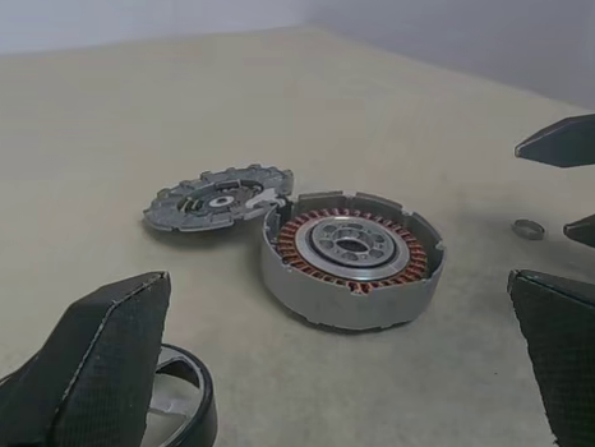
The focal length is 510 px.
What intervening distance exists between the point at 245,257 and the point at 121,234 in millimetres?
69

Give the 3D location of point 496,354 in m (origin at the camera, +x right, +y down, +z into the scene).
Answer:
(0.085, 0.057, 0.215)

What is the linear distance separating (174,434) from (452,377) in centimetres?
11.5

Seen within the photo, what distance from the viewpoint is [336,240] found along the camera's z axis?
0.810ft

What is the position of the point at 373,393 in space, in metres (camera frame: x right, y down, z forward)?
(0.029, 0.066, 0.191)

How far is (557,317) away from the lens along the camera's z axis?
0.085 meters

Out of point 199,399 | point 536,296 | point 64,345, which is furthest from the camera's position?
point 199,399

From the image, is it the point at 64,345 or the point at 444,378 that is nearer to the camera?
the point at 64,345

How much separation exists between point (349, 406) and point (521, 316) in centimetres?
10.1

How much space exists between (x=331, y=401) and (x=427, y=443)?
3.7 cm

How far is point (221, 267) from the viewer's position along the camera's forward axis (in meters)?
0.252

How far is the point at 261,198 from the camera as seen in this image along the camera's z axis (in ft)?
0.898

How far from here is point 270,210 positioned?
0.262m

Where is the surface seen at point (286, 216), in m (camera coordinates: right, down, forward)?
(-0.006, -0.003, 0.269)

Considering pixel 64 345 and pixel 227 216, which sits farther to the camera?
pixel 227 216

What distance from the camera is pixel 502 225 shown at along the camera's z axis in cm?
31.2

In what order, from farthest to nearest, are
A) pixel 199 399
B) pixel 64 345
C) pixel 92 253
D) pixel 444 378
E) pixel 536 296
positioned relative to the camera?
pixel 92 253 → pixel 444 378 → pixel 199 399 → pixel 536 296 → pixel 64 345

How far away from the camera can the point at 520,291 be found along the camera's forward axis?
0.328ft

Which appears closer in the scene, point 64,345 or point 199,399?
point 64,345

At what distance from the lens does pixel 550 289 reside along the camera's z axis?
0.089m

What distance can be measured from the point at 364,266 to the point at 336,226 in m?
0.034

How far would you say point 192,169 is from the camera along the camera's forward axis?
1.114ft

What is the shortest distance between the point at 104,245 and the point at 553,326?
8.82 inches
